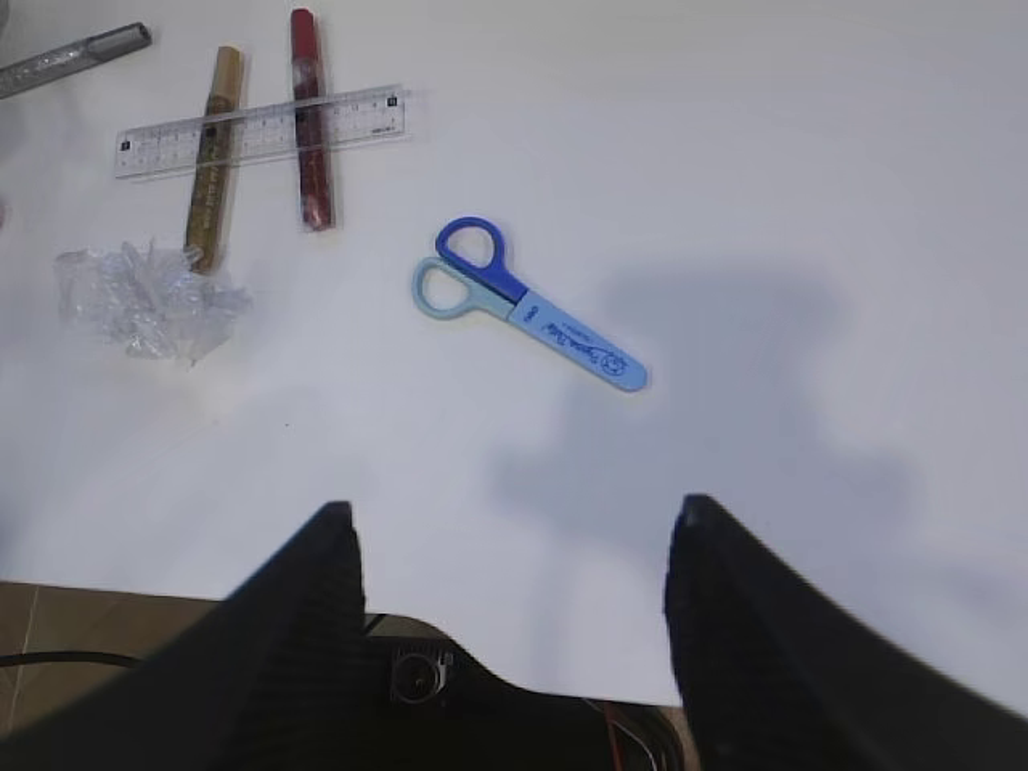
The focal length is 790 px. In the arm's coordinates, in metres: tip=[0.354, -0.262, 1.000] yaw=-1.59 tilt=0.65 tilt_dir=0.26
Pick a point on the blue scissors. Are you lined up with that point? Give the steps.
Blue scissors: pixel (530, 305)
Going straight down, the gripper lands at: (606, 512)
Offset right in the image ≈ -0.032 m
Offset up in the image ≈ 0.093 m
Image right, in the arm's axes = (cos(yaw), sin(yaw)) = (cos(-1.59), sin(-1.59)) = (-0.019, -1.000)
Image up, in the arm's axes = (-sin(yaw), cos(yaw)) = (1.000, -0.019)
Move = offset right · image right + offset up · image up = -0.032 · (-0.019, -1.000) + 0.093 · (1.000, -0.019) = (0.094, 0.030) m
New position = tip + move = (0.354, -0.262) + (0.094, 0.030) = (0.448, -0.232) m
Length of the move = √(0.094² + 0.030²) = 0.099 m
Lined up (within 0.02 m)? 0.099 ≥ 0.02, so no
